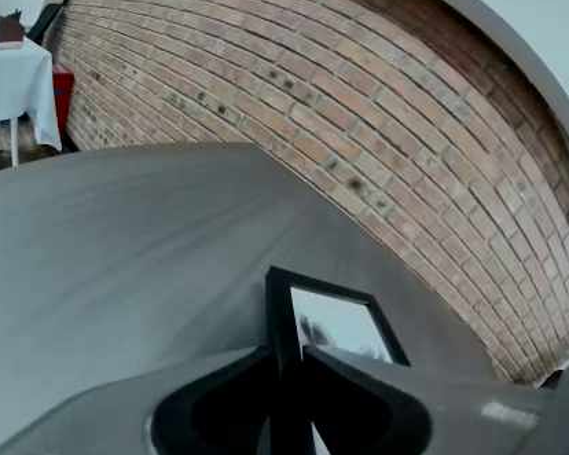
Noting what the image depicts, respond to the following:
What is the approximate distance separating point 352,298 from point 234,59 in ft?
2.60

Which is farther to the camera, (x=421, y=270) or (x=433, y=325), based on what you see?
(x=421, y=270)

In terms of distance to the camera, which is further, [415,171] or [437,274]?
[437,274]

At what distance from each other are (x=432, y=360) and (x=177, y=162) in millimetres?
586

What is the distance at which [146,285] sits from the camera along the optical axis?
0.519 feet

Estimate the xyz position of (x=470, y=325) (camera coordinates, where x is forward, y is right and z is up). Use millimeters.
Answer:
(583, 724, -365)

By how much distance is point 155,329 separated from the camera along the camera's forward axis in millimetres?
136

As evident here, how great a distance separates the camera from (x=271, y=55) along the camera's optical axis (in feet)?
1.83

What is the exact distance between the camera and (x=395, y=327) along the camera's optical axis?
0.31m

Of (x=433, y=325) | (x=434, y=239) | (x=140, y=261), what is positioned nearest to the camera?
(x=140, y=261)

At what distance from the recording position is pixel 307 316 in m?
0.13

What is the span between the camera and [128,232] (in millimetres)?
185

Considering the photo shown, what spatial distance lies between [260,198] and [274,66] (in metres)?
0.48

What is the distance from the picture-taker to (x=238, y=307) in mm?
194

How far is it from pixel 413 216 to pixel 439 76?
0.41 metres

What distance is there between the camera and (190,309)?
165mm

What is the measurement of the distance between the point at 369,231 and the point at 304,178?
266mm

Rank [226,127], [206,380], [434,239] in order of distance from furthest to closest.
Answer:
[226,127], [434,239], [206,380]

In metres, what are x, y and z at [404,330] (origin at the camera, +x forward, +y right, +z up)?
(0.320, 0.221, -0.187)

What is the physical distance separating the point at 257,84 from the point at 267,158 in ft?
0.83

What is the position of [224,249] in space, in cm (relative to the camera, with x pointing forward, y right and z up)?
(24.5, -7.2, -2.6)

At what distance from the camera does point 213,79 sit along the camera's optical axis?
0.64 meters

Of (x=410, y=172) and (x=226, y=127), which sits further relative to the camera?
(x=226, y=127)
